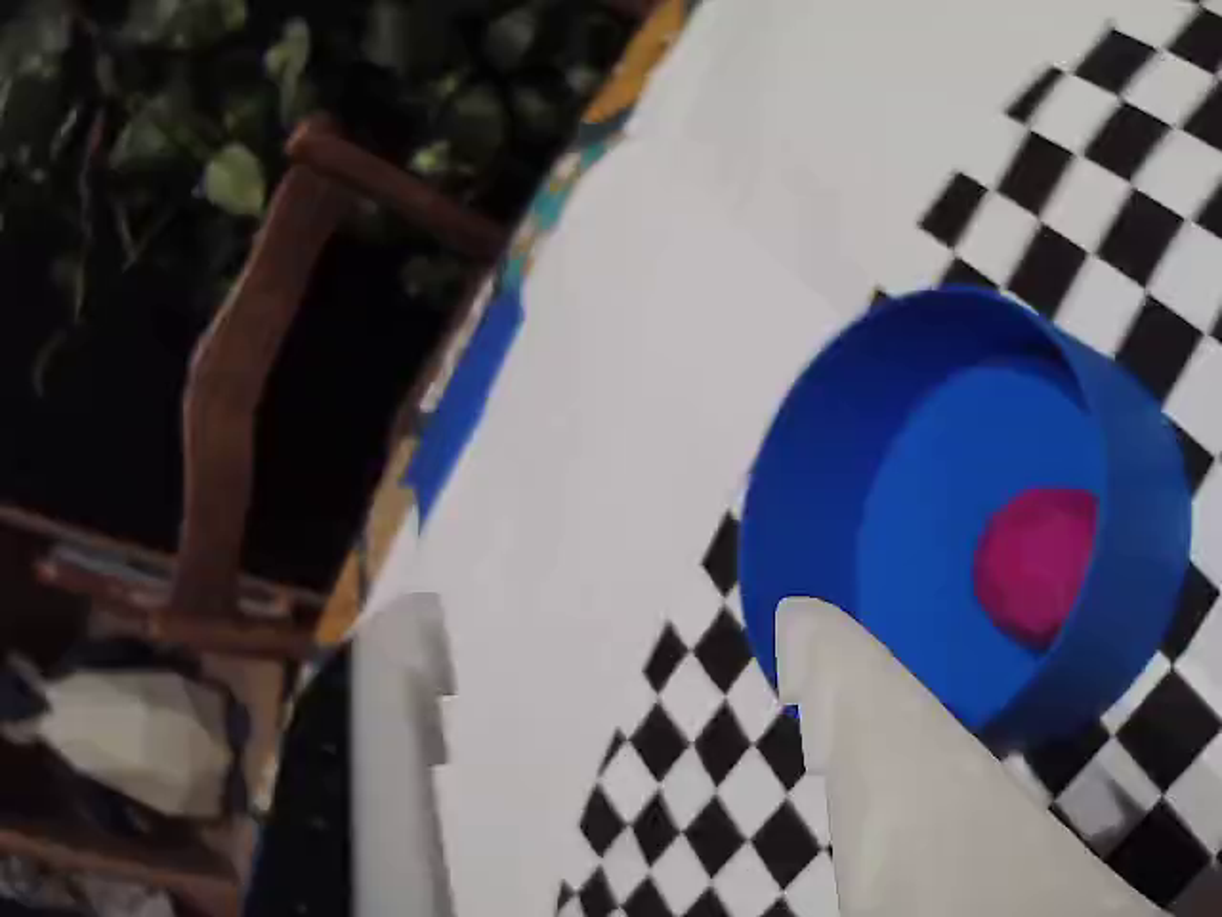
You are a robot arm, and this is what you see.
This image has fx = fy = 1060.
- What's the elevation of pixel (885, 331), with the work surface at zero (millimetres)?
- About 31 mm
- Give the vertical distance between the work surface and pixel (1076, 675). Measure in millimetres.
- About 27 mm
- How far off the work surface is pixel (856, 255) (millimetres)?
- About 0 mm
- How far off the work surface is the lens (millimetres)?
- About 199 mm
